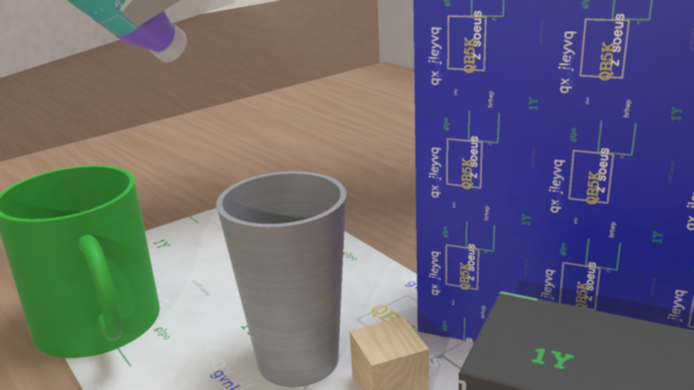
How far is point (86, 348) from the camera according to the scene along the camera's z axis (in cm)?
42.6

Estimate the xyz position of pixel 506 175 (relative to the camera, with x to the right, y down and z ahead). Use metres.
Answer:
(0.085, -0.011, 0.367)

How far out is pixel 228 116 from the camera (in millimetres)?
856

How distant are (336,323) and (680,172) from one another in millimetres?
195

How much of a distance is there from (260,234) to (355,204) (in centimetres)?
27.1

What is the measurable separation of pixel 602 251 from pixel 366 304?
16.4 centimetres

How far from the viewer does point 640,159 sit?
0.336 m

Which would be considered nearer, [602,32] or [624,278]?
[602,32]

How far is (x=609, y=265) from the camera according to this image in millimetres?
365

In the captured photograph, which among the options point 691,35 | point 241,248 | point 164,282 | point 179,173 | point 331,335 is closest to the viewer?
point 691,35

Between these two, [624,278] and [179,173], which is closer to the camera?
[624,278]

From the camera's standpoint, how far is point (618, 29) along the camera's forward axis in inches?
12.42

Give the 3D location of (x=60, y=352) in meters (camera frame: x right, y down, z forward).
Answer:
(-0.178, 0.098, 0.428)

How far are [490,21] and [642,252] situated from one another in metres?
0.142

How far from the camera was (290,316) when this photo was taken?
0.367m

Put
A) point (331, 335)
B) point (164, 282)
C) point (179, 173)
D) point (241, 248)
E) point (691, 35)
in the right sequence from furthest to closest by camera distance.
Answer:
1. point (179, 173)
2. point (164, 282)
3. point (331, 335)
4. point (241, 248)
5. point (691, 35)

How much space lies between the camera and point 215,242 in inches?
21.91

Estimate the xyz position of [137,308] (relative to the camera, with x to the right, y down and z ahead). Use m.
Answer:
(-0.133, 0.072, 0.439)

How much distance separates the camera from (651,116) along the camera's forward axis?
32.6 centimetres

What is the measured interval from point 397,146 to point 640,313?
393 mm

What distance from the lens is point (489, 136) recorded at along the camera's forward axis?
14.24 inches

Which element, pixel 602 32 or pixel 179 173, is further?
pixel 179 173

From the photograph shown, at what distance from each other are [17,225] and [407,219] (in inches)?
11.84
